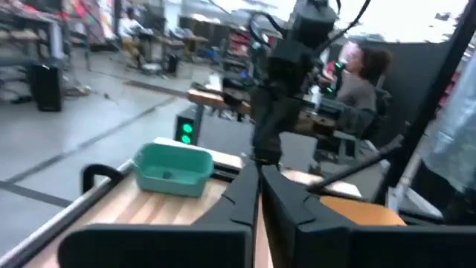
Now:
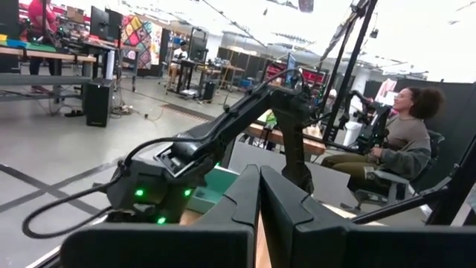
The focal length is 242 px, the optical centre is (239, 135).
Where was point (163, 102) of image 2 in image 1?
[123, 79]
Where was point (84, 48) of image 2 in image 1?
[19, 22]
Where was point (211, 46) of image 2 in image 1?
[170, 15]
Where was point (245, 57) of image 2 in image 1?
[207, 26]
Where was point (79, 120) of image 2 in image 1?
[28, 106]
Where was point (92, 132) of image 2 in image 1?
[46, 119]
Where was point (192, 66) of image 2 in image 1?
[151, 38]
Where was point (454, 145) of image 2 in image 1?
[408, 102]
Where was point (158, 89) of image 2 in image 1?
[116, 66]
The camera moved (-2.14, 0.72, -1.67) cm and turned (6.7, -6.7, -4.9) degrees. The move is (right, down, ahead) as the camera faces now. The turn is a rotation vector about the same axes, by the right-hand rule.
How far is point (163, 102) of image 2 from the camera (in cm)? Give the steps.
Match in image 1: (123, 79)
Lens distortion: small
Without the rotation = (123, 79) rotated by (-6.7, 6.7, 4.9) degrees = (162, 102)
Disparity in x = 162 - 163 = -1 px, too small to triangulate
Estimated depth ~ 538.8 cm
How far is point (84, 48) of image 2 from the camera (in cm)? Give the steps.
Match in image 1: (19, 22)
Lens distortion: small
Without the rotation = (19, 22) rotated by (-6.7, 6.7, 4.9) degrees = (82, 48)
Disparity in x = 82 - 84 = -2 px, too small to triangulate
Estimated depth ~ 365.7 cm
